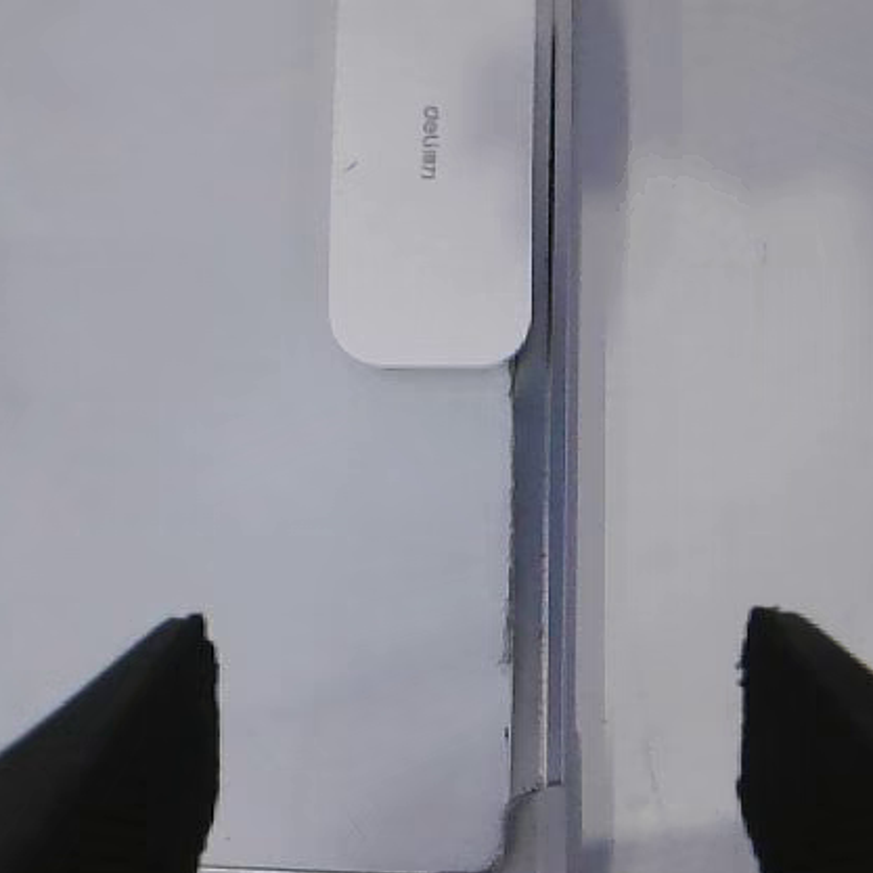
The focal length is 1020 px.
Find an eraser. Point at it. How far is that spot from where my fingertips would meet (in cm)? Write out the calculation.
Where the fingertips would meet: at (476, 679), depth: about 12.1 cm
Eraser: at (434, 189), depth: about 30.8 cm
Ahead = object depth - fingertip depth = 30.8 - 12.1 = 18.7 cm
Right of the fingertips: about -1.4 cm
Down from the fingertips: about -10.8 cm
Total distance = sqrt(ahead^2 + right^2 + down^2) = sqrt(18.7^2 + (-1.4)^2 + (-10.8)^2) = 21.6 cm
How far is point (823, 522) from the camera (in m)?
0.33
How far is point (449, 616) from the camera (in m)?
0.32
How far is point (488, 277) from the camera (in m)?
0.31
